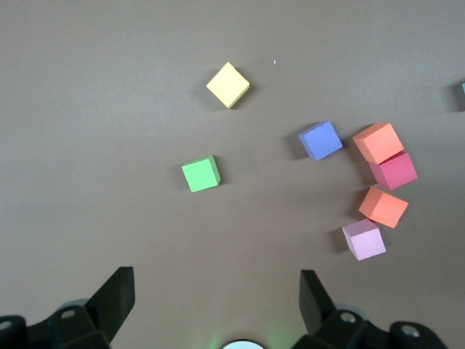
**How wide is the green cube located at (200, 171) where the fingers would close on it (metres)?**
About 0.070 m

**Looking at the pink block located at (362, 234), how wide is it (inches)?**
About 2.8 in

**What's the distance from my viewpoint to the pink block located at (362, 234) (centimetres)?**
About 60.1 cm

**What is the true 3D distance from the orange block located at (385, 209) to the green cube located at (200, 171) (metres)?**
About 0.395 m

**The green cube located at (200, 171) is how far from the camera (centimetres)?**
About 59.1 cm

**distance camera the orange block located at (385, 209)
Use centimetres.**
About 58.8 cm

